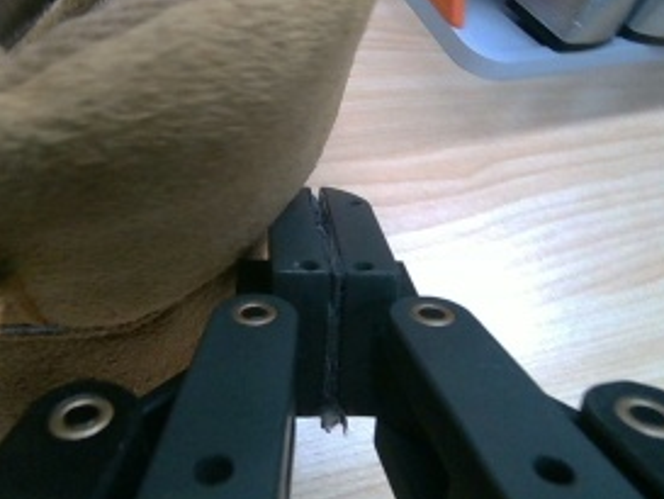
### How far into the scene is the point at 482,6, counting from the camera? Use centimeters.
32.1

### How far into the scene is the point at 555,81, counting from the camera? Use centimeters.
31.1

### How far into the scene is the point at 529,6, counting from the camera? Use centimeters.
31.0

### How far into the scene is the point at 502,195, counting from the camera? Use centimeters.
24.9

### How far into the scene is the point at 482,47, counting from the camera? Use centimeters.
29.2

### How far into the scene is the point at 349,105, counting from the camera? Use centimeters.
25.6

